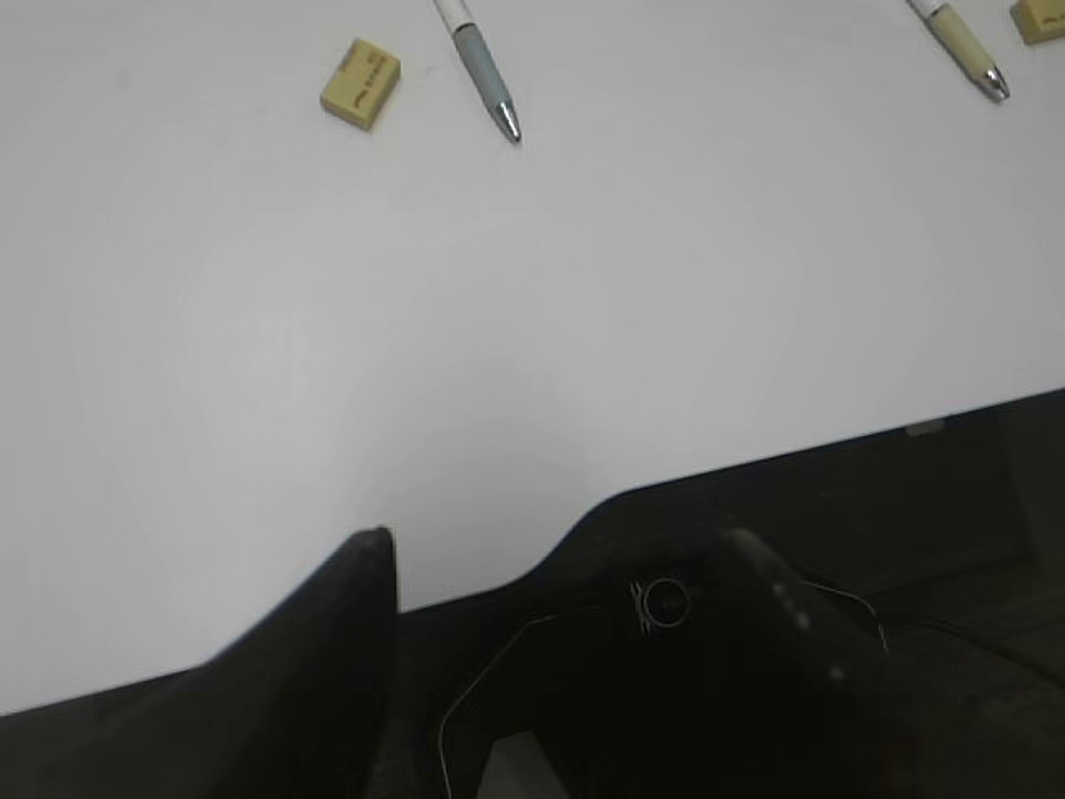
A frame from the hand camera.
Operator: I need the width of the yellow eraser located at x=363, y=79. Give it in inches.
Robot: roughly 0.9 in
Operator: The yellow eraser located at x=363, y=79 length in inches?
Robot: roughly 1.3 in
